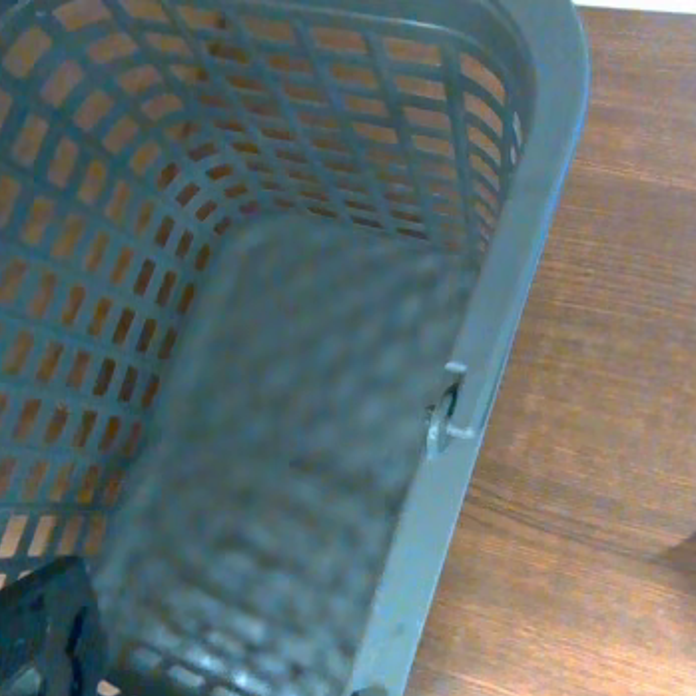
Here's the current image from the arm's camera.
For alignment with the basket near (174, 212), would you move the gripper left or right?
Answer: left
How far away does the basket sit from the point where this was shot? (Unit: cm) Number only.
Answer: 45.6
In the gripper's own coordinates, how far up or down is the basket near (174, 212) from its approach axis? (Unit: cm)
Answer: down by 3.5
